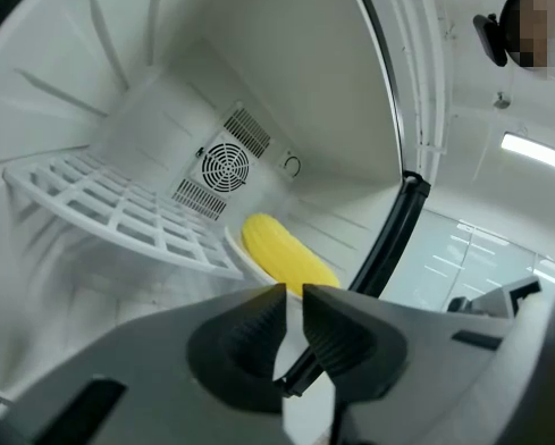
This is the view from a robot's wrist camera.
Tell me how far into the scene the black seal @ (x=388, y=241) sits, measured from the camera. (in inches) 10.0 in.
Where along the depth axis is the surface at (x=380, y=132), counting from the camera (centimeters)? 18.1 cm.
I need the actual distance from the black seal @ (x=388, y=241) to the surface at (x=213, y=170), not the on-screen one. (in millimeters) 308 mm.
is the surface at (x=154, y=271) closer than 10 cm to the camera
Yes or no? No.
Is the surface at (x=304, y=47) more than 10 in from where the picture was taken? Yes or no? No.
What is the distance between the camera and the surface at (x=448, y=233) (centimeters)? 200.6 cm.
